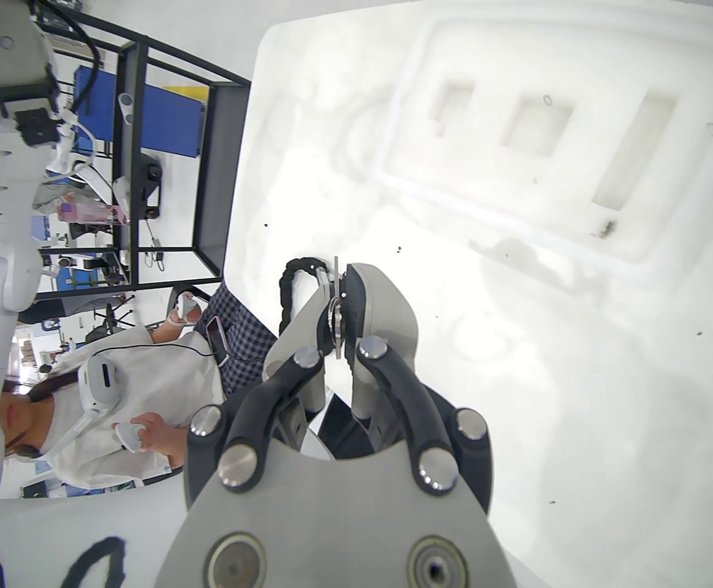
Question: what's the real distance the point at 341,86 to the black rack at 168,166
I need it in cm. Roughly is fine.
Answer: 297

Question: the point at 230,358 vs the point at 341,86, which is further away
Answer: point at 230,358

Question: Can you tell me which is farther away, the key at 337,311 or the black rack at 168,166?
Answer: black rack

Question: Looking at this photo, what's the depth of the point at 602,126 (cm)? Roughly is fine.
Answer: 21

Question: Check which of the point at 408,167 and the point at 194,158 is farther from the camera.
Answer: point at 194,158

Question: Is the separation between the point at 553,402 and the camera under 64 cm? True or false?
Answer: true

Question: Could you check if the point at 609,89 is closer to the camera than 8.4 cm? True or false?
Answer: false

